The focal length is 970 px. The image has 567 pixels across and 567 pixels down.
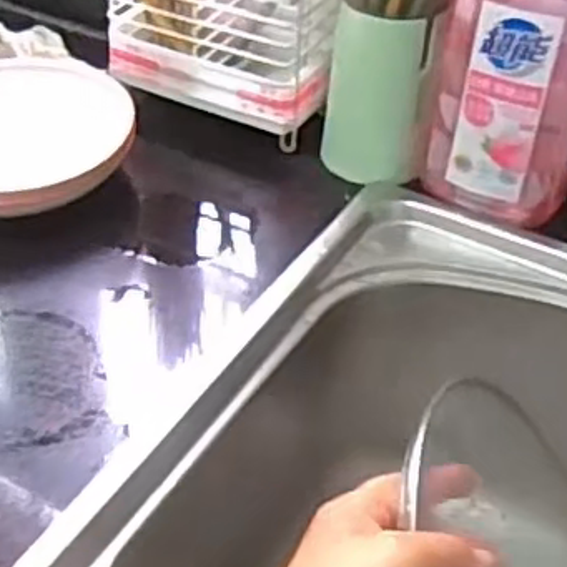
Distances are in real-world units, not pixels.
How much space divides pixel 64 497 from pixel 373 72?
0.347 m

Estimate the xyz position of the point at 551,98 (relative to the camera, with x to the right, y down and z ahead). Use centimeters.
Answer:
(15.6, -10.9, 59.7)

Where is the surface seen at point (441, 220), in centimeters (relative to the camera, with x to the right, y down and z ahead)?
(10.1, -4.2, 65.5)

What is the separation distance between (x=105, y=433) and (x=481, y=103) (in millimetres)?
303

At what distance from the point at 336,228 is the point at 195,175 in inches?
4.70

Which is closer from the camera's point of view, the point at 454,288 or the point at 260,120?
the point at 454,288

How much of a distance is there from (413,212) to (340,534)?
28.8 cm

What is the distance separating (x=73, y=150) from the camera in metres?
0.647

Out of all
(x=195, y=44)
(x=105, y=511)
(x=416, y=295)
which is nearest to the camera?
(x=105, y=511)

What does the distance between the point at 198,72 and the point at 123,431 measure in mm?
277

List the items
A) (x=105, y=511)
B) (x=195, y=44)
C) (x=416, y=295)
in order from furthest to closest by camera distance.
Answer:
(x=195, y=44) → (x=416, y=295) → (x=105, y=511)

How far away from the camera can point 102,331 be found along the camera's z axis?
582mm

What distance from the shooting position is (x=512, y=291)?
24.92 inches

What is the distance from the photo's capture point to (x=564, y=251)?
650 mm

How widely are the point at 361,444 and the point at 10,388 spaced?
0.754 ft

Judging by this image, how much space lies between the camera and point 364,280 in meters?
0.634

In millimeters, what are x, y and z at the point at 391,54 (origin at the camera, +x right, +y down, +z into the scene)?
(69, -150, 647)

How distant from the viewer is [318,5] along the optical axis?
69.1 cm

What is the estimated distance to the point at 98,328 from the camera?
1.909 feet

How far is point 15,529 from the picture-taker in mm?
470

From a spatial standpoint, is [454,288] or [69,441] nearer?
[69,441]

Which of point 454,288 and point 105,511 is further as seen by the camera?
point 454,288

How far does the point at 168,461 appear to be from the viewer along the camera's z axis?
51.1 centimetres
